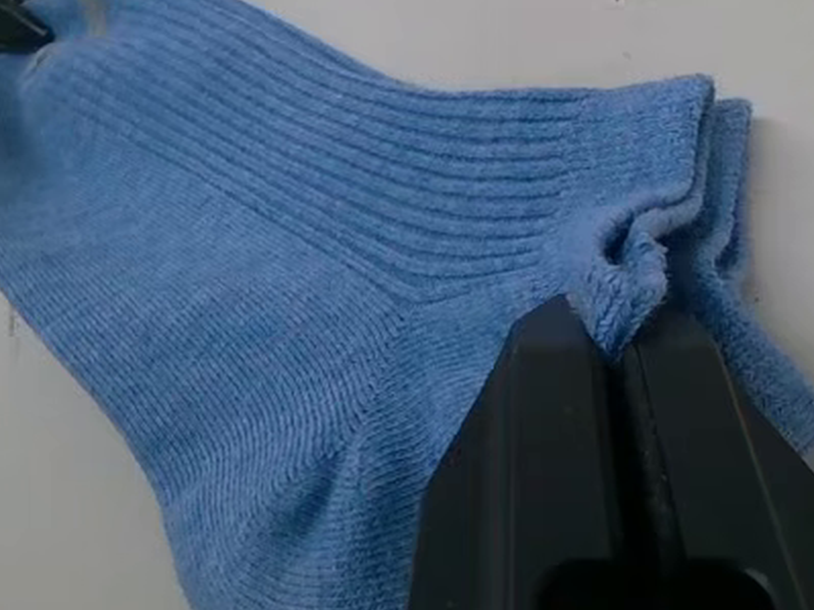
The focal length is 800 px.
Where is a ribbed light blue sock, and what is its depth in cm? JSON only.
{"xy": [278, 249], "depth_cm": 13.6}
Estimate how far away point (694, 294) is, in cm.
9.8
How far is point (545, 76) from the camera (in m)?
0.138
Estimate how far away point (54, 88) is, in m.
0.181
